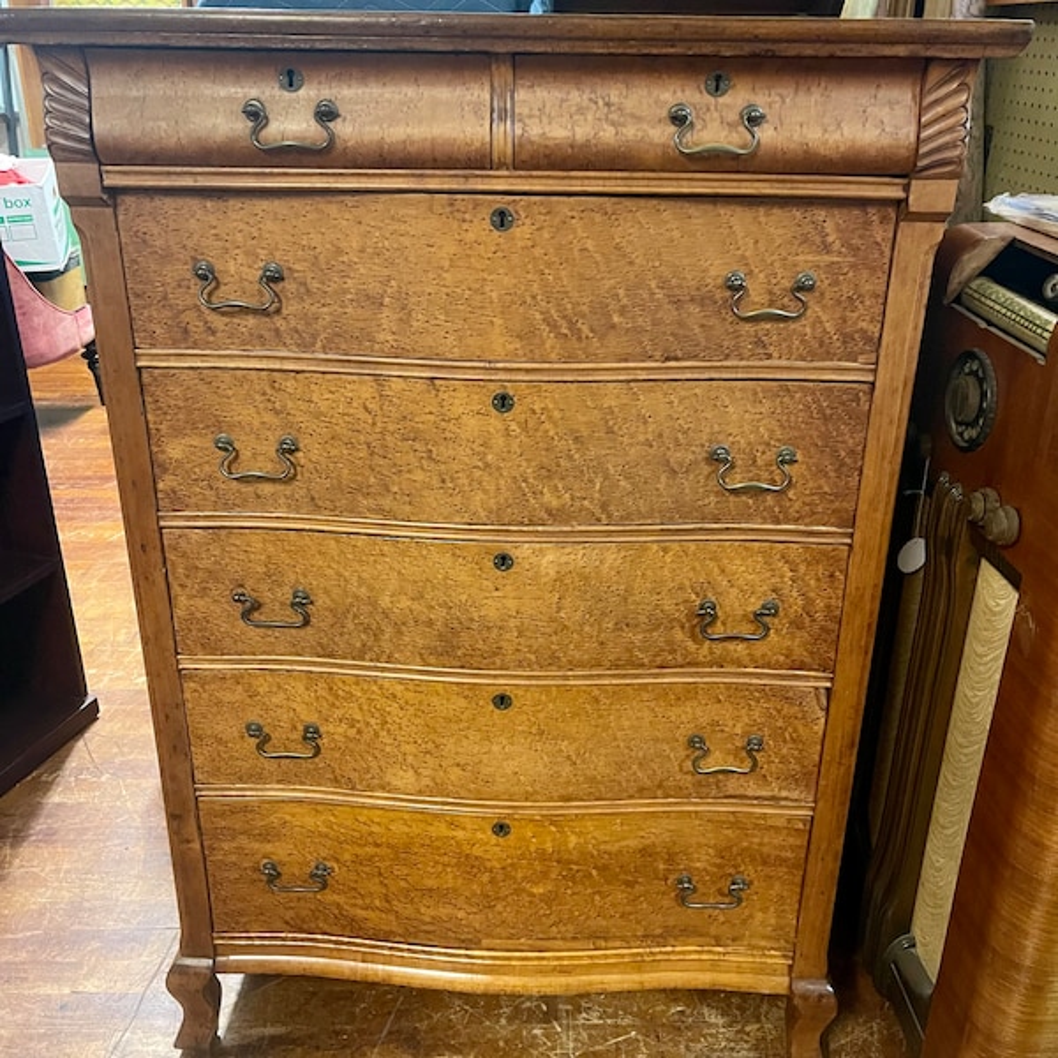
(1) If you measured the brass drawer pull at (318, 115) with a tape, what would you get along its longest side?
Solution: Best guess, 0.09 m.
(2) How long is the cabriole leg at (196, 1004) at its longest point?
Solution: Looks like 0.12 m.
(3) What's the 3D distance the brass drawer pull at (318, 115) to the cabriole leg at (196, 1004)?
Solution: The distance is about 1.09 m.
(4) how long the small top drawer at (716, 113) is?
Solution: around 0.39 m
